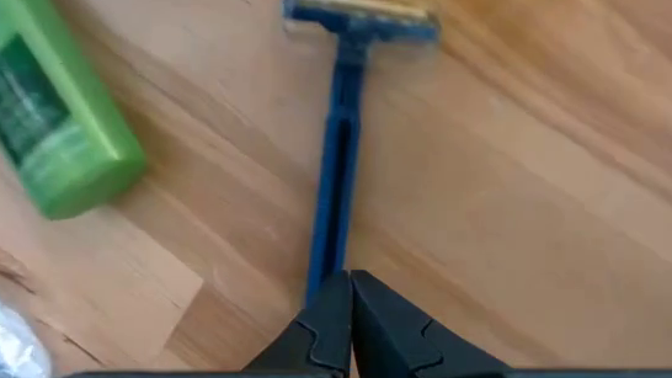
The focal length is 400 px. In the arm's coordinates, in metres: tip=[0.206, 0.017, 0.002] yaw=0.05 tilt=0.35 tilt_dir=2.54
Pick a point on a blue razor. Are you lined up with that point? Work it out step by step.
Blue razor: pixel (334, 205)
Spot straight below the gripper: (360, 277)
Error right in the picture ≈ -0.008 m
Error up in the picture ≈ 0.021 m
Picture right, in the arm's axes = (cos(yaw), sin(yaw)) = (cos(0.05), sin(0.05)) = (0.999, 0.050)
Picture up, in the arm's axes = (-sin(yaw), cos(yaw)) = (-0.050, 0.999)
Move = error right × picture right + error up × picture up = -0.008 × (0.999, 0.050) + 0.021 × (-0.050, 0.999) = (-0.009, 0.021) m
New position = tip + move = (0.206, 0.017) + (-0.009, 0.021) = (0.197, 0.038) m
Distance to move = √((-0.009)² + 0.021²) = 0.023 m
Lined up (within 0.02 m)? 0.023 ≥ 0.02, so no
